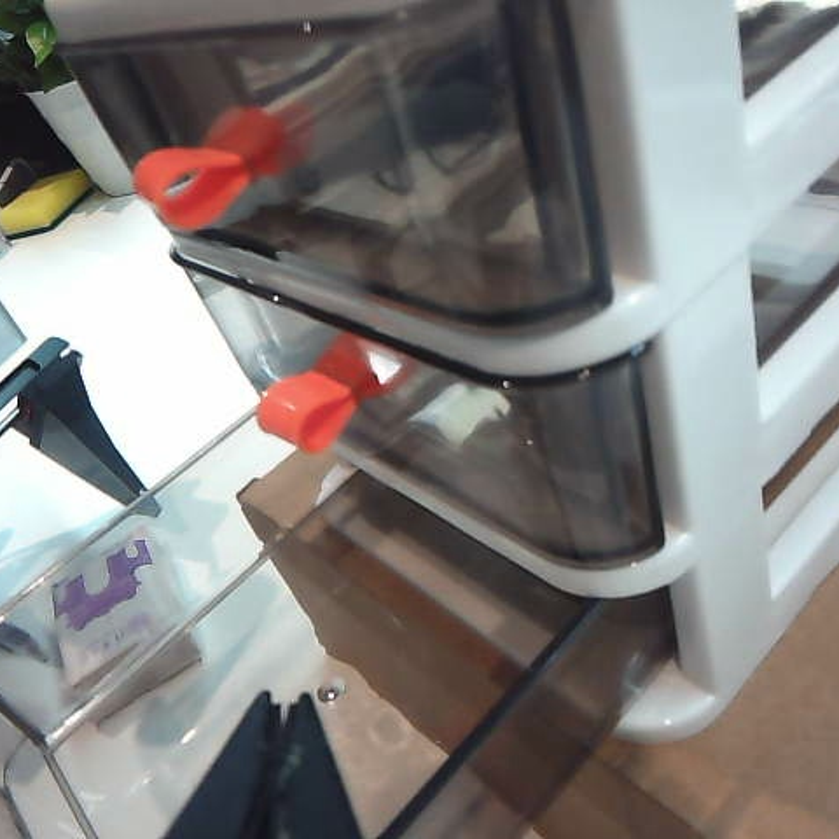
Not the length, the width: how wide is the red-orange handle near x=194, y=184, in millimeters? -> Around 18 millimeters
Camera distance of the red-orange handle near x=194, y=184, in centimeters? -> Around 13 centimeters
